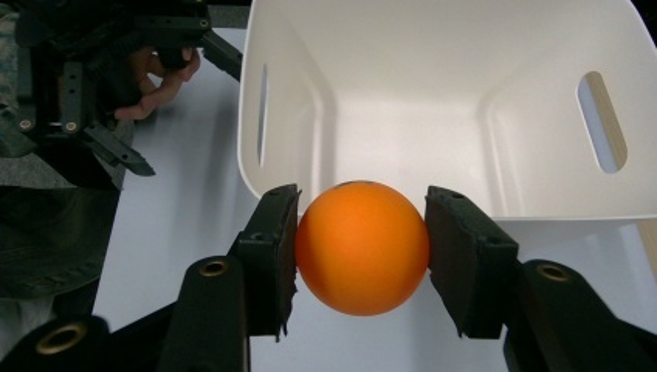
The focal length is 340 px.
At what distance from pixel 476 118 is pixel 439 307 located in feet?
0.662

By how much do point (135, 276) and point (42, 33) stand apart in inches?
7.71

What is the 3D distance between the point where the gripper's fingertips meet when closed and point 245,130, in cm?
10.3

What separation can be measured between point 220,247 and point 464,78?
11.28 inches

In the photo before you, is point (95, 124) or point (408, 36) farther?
point (408, 36)

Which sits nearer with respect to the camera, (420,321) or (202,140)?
(420,321)

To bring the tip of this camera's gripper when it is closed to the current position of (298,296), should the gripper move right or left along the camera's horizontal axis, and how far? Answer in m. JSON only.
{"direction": "left", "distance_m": 0.035}

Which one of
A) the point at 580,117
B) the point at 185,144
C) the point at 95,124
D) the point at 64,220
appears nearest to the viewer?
the point at 95,124

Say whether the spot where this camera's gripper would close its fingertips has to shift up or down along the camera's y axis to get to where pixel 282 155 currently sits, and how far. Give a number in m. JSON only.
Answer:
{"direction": "up", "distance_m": 0.034}

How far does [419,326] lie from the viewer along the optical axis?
0.289 metres

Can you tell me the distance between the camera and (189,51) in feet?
0.859

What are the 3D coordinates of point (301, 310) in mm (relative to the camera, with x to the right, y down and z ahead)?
(-23, 108, 290)

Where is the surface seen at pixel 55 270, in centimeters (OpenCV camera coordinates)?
(-31.9, 9.9, 39.1)

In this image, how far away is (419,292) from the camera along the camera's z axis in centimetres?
29.9

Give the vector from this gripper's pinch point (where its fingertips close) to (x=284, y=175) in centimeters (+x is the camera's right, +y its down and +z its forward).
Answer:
(-4.8, -1.5, 19.4)

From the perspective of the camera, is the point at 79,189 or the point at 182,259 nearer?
the point at 182,259

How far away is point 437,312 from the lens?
29.4 cm

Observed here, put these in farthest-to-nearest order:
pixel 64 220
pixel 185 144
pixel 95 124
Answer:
pixel 64 220, pixel 185 144, pixel 95 124

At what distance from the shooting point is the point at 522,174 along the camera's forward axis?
1.075 feet

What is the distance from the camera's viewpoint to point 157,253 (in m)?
0.303

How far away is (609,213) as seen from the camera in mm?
236

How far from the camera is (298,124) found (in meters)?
0.341

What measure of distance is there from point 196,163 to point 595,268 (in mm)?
395

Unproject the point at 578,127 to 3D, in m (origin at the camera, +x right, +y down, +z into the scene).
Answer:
(0.203, -0.047, 0.271)

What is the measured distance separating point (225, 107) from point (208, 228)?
132 mm

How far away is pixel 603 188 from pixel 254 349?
11.68 inches

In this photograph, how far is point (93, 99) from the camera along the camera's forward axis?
0.217 meters
